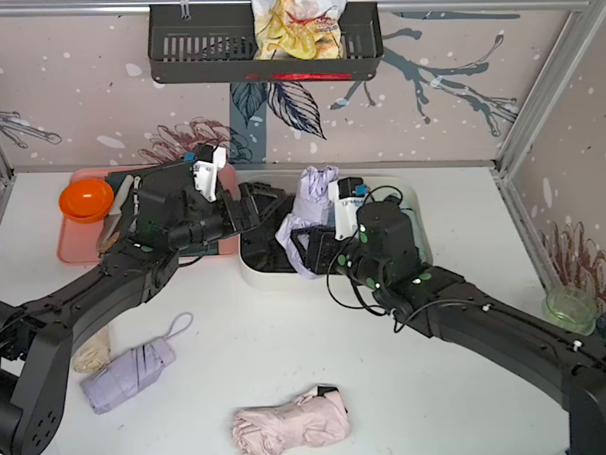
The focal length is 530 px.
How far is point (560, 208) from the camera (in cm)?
111.4
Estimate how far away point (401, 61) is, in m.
1.101
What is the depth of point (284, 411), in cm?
82.0
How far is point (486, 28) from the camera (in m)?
1.039
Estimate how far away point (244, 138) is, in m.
1.231
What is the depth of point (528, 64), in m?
1.100
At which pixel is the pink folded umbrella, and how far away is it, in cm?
(321, 416), 81.4 cm
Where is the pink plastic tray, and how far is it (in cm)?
(80, 172), 120.9 cm
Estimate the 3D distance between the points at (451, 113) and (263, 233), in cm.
55.8
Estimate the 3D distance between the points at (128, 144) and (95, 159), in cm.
8.9
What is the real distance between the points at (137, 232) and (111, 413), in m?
0.338
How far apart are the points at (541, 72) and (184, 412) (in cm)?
96.8
